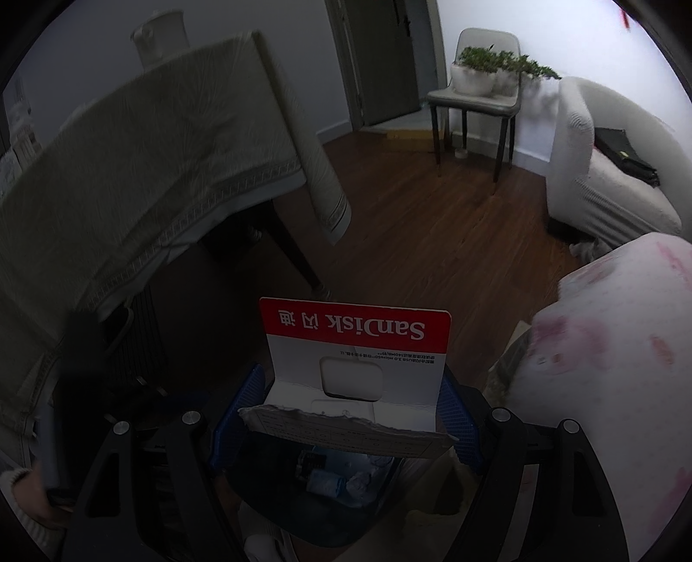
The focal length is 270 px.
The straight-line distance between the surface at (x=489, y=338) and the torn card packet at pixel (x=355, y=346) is 66.7 centimetres.
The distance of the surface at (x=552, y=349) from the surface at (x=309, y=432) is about 14.1 centimetres.
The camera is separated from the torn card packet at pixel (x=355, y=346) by 10.1 centimetres.
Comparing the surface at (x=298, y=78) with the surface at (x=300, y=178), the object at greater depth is the surface at (x=298, y=78).
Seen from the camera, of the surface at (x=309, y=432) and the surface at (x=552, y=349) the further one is the surface at (x=552, y=349).
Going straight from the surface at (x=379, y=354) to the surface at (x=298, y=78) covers 200.4 centimetres.
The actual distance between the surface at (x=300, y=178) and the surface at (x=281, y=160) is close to 4.6 centimetres.
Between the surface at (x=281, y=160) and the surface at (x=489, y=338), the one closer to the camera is the surface at (x=281, y=160).
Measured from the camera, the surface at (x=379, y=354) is 10.0 centimetres away.
